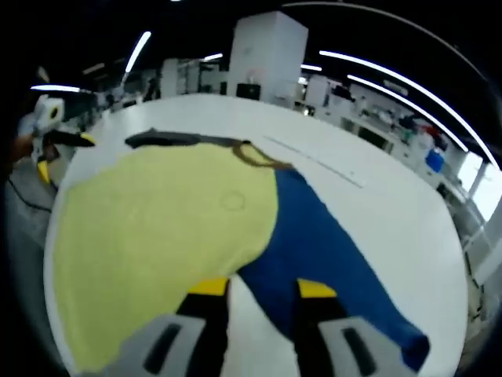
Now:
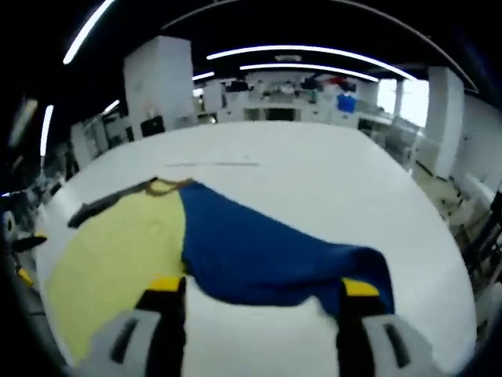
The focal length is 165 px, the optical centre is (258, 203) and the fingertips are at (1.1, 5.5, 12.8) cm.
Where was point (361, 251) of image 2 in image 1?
[421, 339]
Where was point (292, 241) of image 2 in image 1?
[370, 291]
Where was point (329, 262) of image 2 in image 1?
[393, 335]
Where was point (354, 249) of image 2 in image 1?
[418, 334]
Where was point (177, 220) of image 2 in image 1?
[266, 205]
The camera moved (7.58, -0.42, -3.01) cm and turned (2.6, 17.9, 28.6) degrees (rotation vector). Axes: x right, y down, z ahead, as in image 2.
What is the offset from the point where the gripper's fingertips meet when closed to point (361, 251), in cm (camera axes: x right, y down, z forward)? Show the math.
Match in image 1: (421, 339)
Lens distortion: too large to triangulate
Depth by eye ≈ 14.3 cm
Right of the camera ≈ 10.9 cm
Down from the camera ≈ 5.1 cm
From the fingertips = (right, down, depth) − fingertips = (10.9, 5.1, 14.3) − (1.1, 5.5, 12.8) = (9.8, -0.4, 1.5) cm
Would the fingertips close on that exact spot? no
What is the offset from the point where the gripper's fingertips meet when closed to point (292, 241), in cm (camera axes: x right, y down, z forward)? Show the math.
Match in image 1: (370, 291)
Lens distortion: too large to triangulate
Depth by eye ≈ 19.5 cm
Right of the camera ≈ 4.2 cm
Down from the camera ≈ 4.7 cm
From the fingertips = (right, down, depth) − fingertips = (4.2, 4.7, 19.5) − (1.1, 5.5, 12.8) = (3.1, -0.8, 6.7) cm
Would the fingertips close on that exact spot? no
